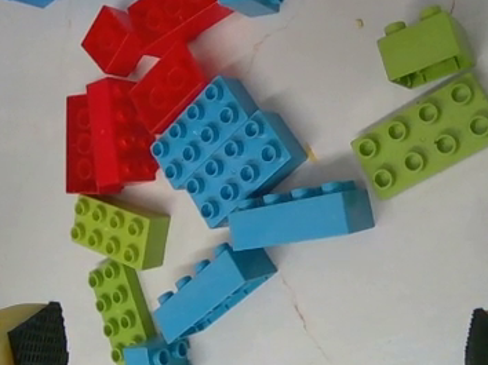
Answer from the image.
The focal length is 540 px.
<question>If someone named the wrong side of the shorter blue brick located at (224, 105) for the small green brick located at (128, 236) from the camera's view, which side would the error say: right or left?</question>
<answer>right</answer>
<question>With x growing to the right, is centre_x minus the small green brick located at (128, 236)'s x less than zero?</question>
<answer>no</answer>
